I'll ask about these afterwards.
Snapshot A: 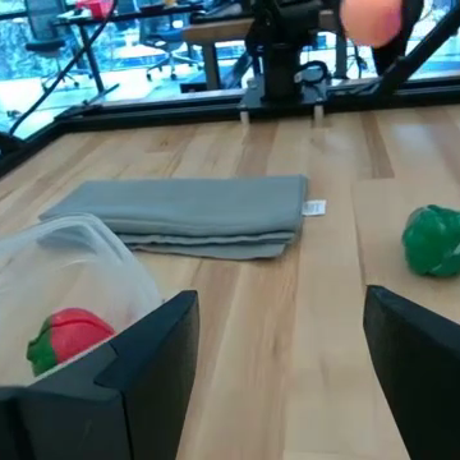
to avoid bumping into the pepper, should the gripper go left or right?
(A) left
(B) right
B
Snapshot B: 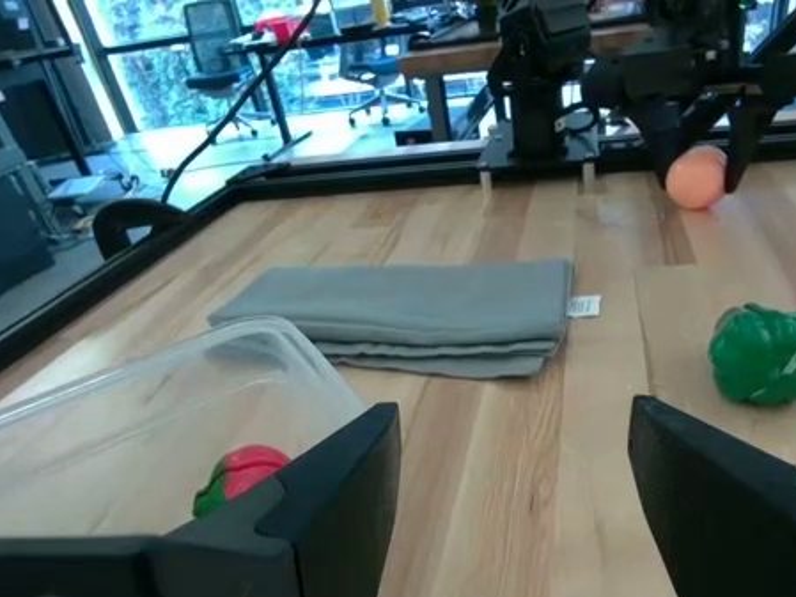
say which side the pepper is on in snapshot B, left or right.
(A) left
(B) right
B
